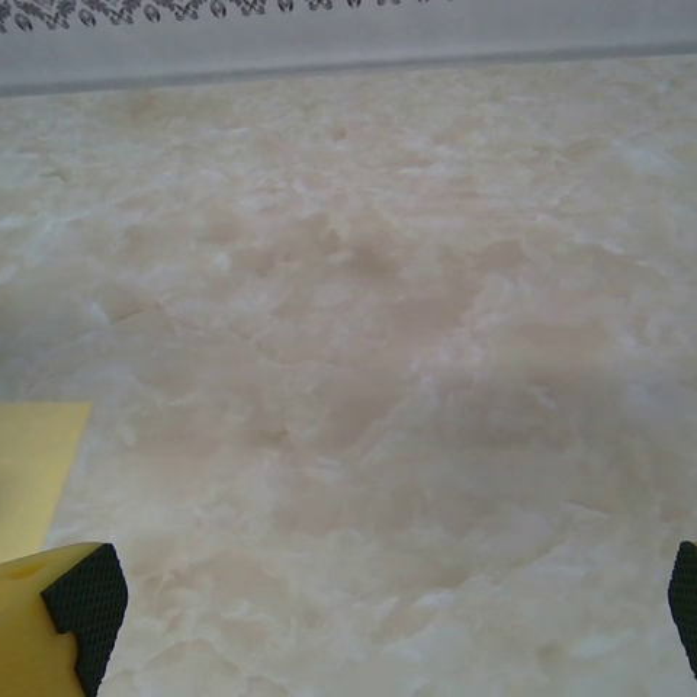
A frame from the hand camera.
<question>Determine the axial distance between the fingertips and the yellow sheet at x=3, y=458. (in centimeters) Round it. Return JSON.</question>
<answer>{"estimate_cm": 19}</answer>
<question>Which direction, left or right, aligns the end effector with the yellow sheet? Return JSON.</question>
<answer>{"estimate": "left"}</answer>
